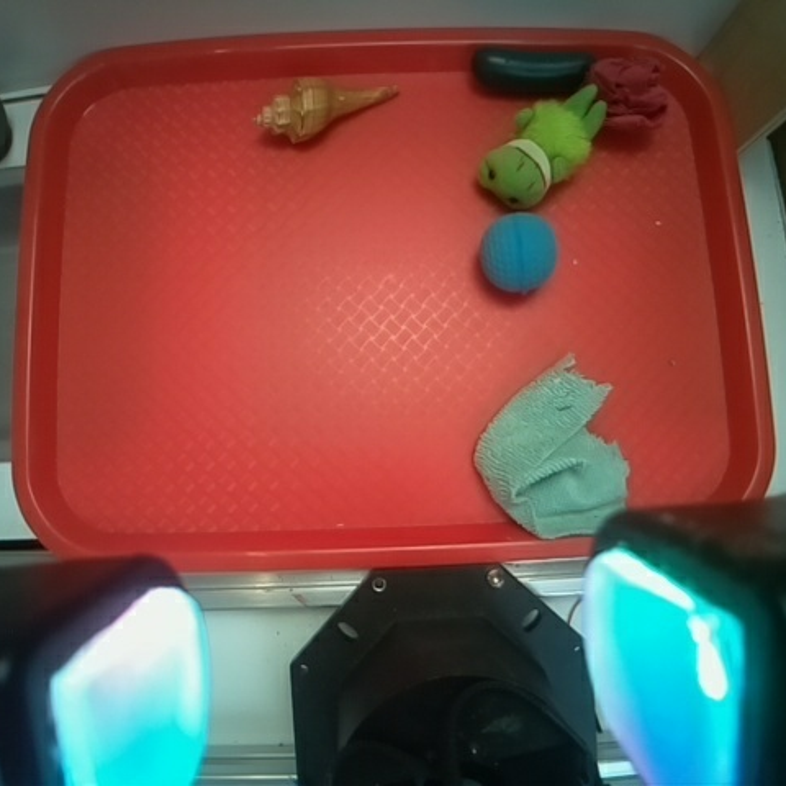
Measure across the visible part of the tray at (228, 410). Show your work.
Real size: about 39.6 cm
Opposite edges: (18, 310), (755, 288)
Apparent size = sqrt((755 - 18)^2 + (310 - 288)^2) = 737 px
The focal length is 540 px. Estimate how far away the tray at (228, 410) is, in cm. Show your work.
Distance = focal length * real size / apparent size = 540 * 39.6 / 737 = 29.0 cm
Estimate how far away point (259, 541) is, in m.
0.276
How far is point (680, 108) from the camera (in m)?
0.300
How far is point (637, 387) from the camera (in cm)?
29.4
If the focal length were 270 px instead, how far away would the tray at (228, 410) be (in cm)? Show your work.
Distance = focal length * real size / apparent size = 270 * 39.6 / 737 = 14.5 cm
